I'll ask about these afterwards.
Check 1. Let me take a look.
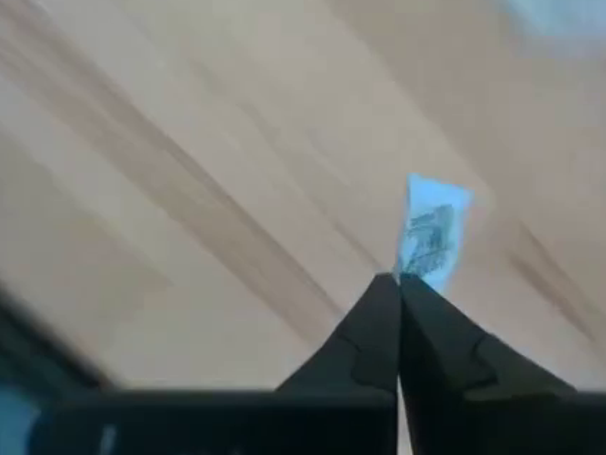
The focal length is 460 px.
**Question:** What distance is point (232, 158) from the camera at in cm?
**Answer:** 21.7 centimeters

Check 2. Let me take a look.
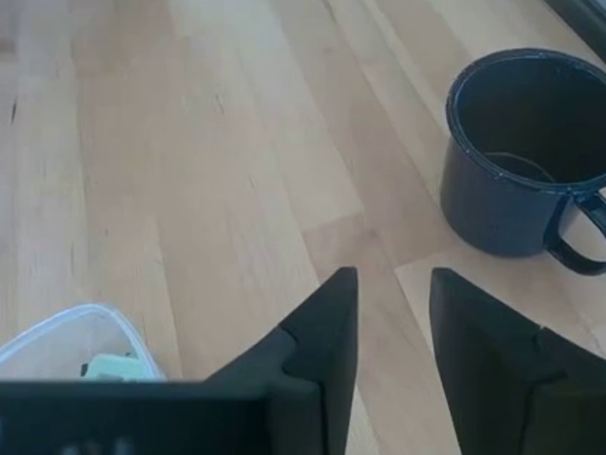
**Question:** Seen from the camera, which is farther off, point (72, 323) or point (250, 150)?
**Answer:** point (250, 150)

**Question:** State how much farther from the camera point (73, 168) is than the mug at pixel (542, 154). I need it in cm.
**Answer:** 6.9 centimeters

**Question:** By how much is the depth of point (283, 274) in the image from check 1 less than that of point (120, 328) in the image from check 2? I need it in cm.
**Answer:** 5.4 centimeters

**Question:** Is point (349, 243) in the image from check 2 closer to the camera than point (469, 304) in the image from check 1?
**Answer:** no

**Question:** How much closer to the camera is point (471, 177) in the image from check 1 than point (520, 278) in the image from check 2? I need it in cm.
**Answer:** 5.5 centimeters

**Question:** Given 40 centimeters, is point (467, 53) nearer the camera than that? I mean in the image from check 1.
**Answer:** yes

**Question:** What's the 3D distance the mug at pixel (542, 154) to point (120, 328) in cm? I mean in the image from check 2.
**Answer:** 29.0 centimeters

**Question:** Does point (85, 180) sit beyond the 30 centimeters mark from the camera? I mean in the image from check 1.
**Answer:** no

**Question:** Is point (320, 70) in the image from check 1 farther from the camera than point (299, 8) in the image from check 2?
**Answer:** no

